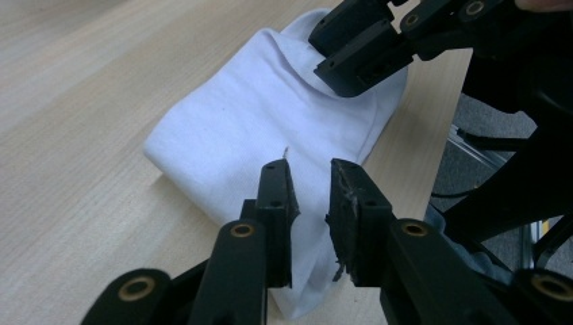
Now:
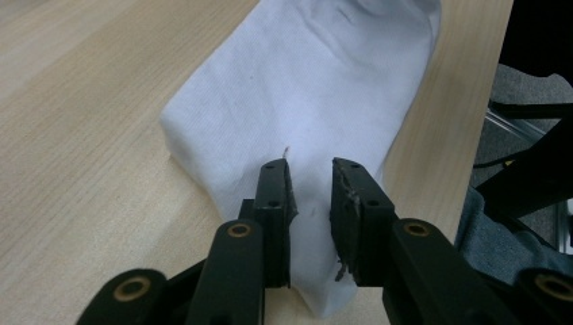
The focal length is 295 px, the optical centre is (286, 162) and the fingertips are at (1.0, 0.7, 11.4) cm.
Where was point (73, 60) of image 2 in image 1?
[96, 81]
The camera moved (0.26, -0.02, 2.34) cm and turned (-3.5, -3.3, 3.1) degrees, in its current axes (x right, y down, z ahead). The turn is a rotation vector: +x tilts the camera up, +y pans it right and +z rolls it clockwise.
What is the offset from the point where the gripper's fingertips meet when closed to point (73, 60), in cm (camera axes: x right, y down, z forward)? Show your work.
In image 1: (96, 81)
Lens distortion: small
Without the rotation = (96, 81) rotated by (3.5, 3.3, -3.1) degrees = (112, 74)
Parallax in x = 112 - 73 = 39 px
Pixels from centre = 112 - 286 = -174 px
Depth = (focal length * move right - pixels from centre * move ahead) / parallax = (295 * 0.26 - (-174) * 2.34) / 39 = (76.7 - (-407.16)) / 39 = 483.86 / 39 = 12.4 cm
Right of the camera: about -9.1 cm
Down from the camera: about -4.4 cm
Offset = (right, down, depth) - fingertips = (-9.1, -4.4, 12.4) - (1.0, 0.7, 11.4) = (-10.1, -5.1, 1.0) cm
If I closed now, would that point be between the fingertips? no
